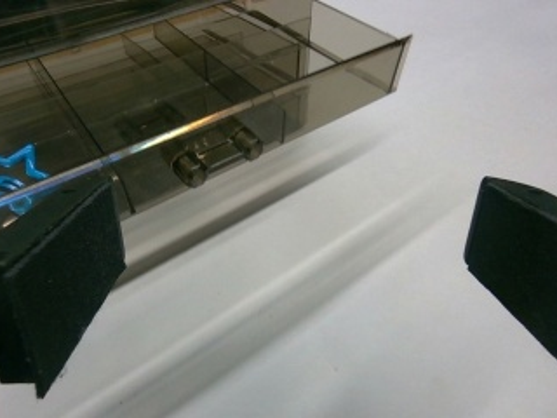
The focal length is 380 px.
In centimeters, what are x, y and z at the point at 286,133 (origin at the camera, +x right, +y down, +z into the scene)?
(0.3, -3.4, 16.9)

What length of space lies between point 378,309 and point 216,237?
0.098 meters

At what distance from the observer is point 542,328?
0.076m

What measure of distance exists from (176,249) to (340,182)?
0.117m

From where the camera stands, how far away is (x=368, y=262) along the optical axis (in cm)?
21.3

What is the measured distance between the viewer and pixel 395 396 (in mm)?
163

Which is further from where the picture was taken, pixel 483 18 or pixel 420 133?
pixel 483 18

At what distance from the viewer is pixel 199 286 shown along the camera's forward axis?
0.200 metres

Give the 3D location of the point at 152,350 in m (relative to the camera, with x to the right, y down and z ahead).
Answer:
(-0.059, 0.067, 0.175)

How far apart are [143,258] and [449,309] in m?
0.166

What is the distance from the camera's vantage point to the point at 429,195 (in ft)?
0.821

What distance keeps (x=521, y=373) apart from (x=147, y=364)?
168mm

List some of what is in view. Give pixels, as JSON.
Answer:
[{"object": "blue star", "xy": [2, 173]}]

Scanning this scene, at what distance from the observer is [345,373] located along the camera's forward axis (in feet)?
0.556

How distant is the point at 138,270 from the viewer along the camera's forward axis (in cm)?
20.6

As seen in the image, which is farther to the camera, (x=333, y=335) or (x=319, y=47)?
(x=319, y=47)

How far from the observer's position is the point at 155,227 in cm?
22.9
